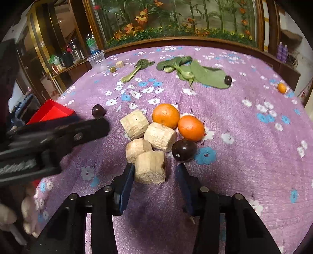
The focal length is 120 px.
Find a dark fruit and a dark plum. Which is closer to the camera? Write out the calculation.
Dark fruit: at (228, 79), depth ≈ 20.7 cm
Dark plum: at (184, 150), depth ≈ 11.7 cm
Comparison: 11.7 < 20.7
Closer: dark plum
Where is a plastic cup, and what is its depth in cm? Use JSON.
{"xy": [97, 60], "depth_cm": 36.7}
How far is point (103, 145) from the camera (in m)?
0.17
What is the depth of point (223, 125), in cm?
15.2
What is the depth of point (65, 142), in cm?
6.3
